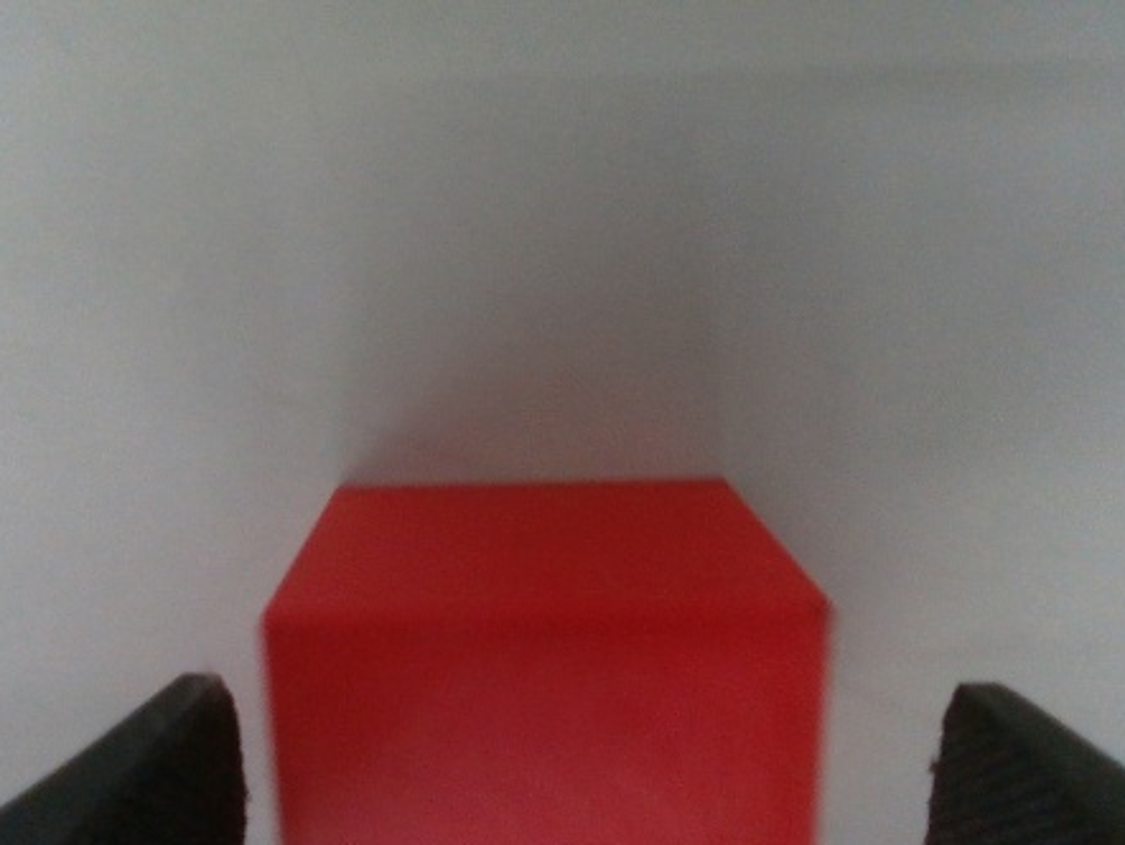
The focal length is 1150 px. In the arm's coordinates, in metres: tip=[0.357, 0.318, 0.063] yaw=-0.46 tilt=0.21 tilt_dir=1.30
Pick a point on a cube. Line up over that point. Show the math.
Cube: pixel (584, 721)
Going straight down, the gripper lands at: (586, 762)
Gap right in the image ≈ 0.000 m
Gap up in the image ≈ 0.008 m
Image right, in the arm's axes = (cos(yaw), sin(yaw)) = (cos(-0.46), sin(-0.46)) = (0.896, -0.444)
Image up, in the arm's axes = (-sin(yaw), cos(yaw)) = (0.444, 0.896)
Move = gap right × image right + gap up × image up = 0.000 × (0.896, -0.444) + 0.008 × (0.444, 0.896) = (0.004, 0.007) m
Target = tip + move = (0.357, 0.318) + (0.004, 0.007) = (0.361, 0.325) m
Distance to move = √(0.004² + 0.007²) = 0.008 m
Lined up before the move (within 0.02 m)? 0.008 < 0.02, so yes
